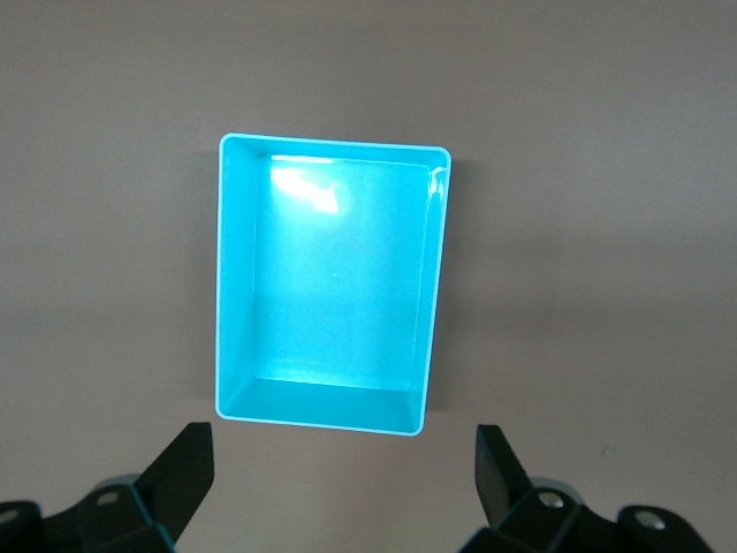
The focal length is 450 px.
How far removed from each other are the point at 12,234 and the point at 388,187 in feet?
1.666

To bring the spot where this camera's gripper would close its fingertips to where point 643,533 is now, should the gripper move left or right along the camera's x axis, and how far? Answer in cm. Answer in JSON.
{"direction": "right", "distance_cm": 6.6}

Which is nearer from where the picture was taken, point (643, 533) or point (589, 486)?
point (643, 533)

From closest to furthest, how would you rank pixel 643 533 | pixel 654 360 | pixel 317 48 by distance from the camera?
pixel 643 533, pixel 317 48, pixel 654 360

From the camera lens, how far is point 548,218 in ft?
1.859

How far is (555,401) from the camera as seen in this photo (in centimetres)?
61.0

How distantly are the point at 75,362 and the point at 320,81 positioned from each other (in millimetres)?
511

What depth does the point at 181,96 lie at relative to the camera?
1.823ft

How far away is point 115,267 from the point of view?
0.597 m

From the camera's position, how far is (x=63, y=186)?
58.0 centimetres

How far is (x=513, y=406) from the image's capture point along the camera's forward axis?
613 millimetres

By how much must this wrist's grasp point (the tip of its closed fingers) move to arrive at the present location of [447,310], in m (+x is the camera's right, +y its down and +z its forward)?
(0.110, -0.024, 0.428)

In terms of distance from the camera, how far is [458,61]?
1.764ft

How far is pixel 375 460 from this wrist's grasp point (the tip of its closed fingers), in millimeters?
509

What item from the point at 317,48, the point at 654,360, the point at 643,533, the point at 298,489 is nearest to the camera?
the point at 643,533

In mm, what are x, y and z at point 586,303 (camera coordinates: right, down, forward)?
(282, 29, 584)

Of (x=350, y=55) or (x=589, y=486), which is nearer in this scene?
(x=350, y=55)

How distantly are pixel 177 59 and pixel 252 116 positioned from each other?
0.375ft

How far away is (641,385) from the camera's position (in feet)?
1.973

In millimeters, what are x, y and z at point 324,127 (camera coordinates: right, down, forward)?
(-60, -193, 557)

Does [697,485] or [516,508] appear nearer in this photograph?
[516,508]

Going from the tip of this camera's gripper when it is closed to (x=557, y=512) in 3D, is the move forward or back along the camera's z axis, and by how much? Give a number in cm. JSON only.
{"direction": "back", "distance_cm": 6.5}

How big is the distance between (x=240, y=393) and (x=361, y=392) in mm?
158

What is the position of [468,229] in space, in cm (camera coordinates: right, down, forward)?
(12.3, -6.6, 57.3)

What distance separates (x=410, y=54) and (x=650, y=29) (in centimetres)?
28.4

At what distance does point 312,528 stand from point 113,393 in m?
0.349

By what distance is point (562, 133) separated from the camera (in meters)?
0.548
